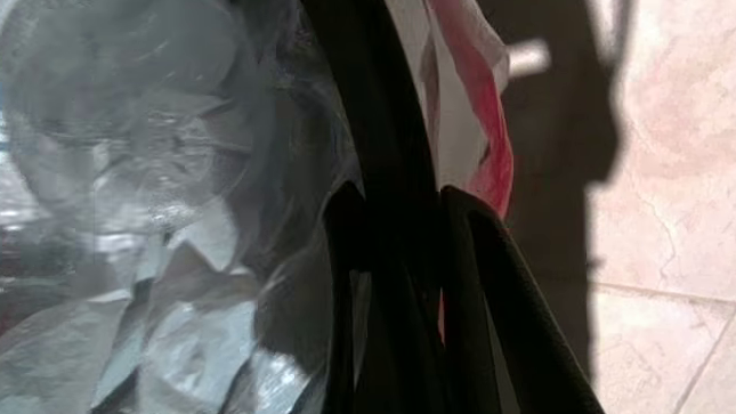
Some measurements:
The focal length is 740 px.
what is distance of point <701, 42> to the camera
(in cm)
approximately 41.4 centimetres
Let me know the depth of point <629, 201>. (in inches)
approximately 18.3 inches
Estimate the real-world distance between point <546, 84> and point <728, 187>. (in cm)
approximately 14.4 centimetres
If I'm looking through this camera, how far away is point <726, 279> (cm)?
approximately 49.9 centimetres
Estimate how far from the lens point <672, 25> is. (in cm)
approximately 40.8 centimetres
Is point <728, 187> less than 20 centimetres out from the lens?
no
